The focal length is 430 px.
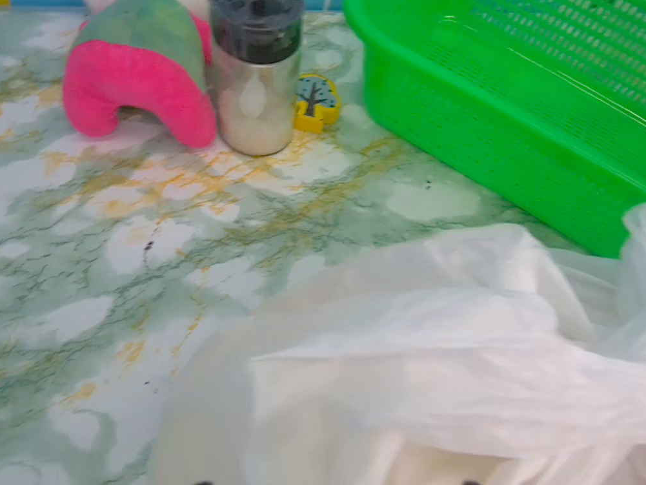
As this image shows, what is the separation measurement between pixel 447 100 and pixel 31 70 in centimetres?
34.8

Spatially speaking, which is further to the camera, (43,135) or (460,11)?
(460,11)

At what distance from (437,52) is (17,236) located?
42.0cm

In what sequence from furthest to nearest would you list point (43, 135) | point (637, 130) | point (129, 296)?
point (637, 130)
point (43, 135)
point (129, 296)

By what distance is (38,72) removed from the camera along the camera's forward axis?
37.9 centimetres

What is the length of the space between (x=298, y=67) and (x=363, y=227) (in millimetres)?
122

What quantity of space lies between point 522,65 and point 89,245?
1.521 feet

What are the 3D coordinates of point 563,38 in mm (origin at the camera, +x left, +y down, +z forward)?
(-261, -206, 474)

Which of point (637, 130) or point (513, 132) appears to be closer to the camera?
point (513, 132)

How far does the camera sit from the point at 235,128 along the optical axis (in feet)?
1.135

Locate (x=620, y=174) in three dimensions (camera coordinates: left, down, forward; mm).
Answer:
(-196, -42, 284)

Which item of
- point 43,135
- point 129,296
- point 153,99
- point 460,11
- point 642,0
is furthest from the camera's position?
point 460,11

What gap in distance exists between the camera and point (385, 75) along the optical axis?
13.97 inches

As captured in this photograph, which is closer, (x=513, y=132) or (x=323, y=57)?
(x=513, y=132)

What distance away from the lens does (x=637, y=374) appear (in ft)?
0.438

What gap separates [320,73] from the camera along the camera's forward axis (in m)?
0.435

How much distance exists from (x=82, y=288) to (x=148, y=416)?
0.094 m

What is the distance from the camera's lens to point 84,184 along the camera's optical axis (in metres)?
0.330

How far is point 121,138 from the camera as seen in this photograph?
35.6 centimetres

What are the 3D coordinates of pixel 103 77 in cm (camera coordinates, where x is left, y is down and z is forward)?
(15.2, -10.7, 30.8)

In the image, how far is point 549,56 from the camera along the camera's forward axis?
488 millimetres

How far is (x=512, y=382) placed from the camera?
0.123m

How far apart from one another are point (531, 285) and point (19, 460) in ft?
0.897
